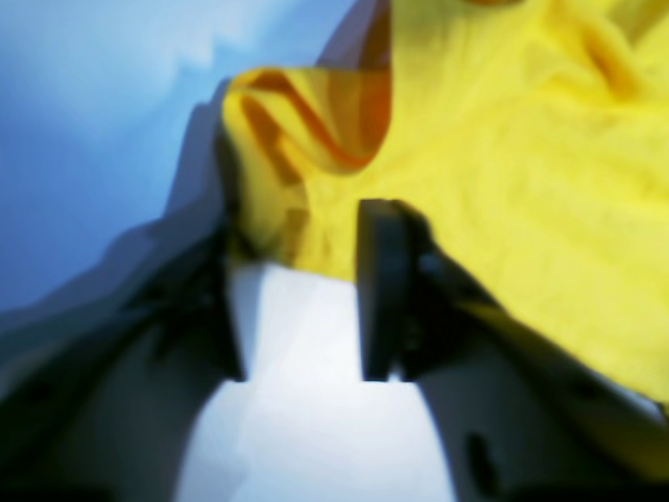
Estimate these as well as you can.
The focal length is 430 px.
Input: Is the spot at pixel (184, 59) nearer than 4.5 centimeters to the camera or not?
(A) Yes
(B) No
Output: (B) No
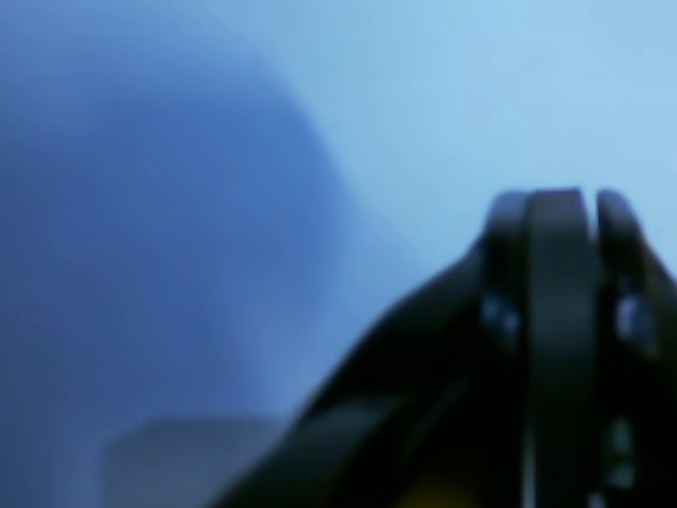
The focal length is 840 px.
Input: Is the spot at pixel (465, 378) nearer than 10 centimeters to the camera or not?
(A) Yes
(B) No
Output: (A) Yes
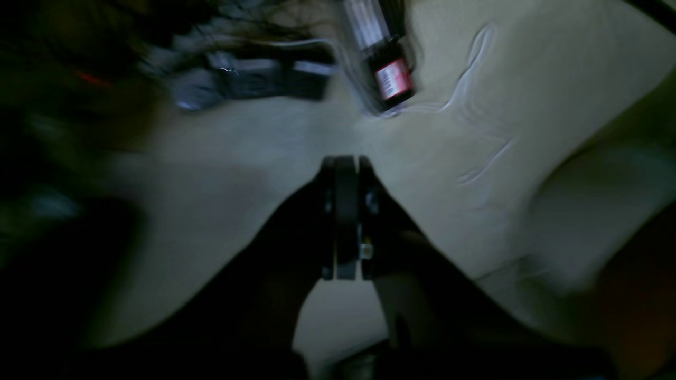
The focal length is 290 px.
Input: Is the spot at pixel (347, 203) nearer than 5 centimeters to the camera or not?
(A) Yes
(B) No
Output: (B) No
